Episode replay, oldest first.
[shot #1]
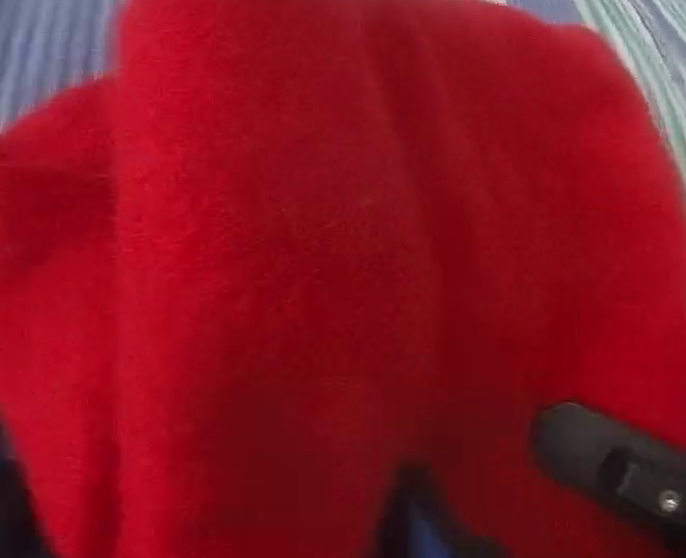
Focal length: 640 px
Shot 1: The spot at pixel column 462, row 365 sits 12 cm from the camera.
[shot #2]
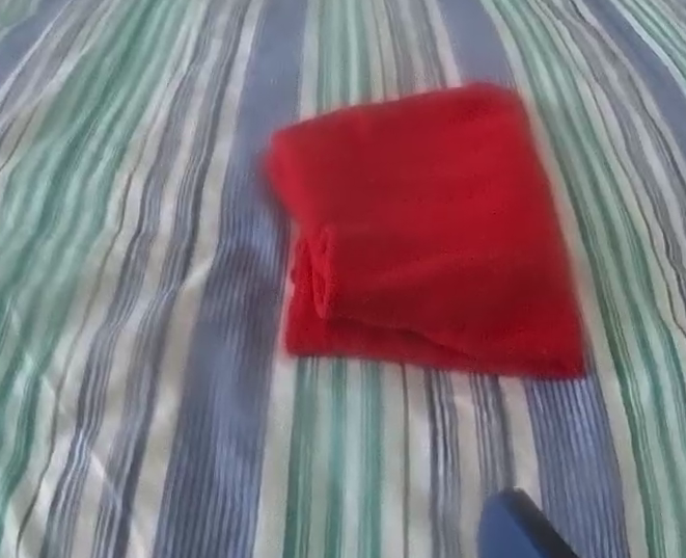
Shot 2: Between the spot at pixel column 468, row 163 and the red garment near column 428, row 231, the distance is 9 cm.
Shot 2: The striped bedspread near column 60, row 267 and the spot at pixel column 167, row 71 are 26 cm apart.
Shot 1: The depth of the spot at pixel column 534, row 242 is 14 cm.
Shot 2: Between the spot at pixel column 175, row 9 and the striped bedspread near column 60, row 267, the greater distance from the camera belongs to the spot at pixel column 175, row 9.
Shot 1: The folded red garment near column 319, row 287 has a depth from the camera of 9 cm.
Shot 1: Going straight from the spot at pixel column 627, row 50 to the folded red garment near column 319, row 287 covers 27 cm.
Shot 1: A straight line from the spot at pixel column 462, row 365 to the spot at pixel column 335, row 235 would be 4 cm long.
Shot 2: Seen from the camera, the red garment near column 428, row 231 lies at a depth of 40 cm.
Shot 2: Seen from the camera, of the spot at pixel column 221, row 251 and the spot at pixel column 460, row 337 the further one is the spot at pixel column 221, row 251.
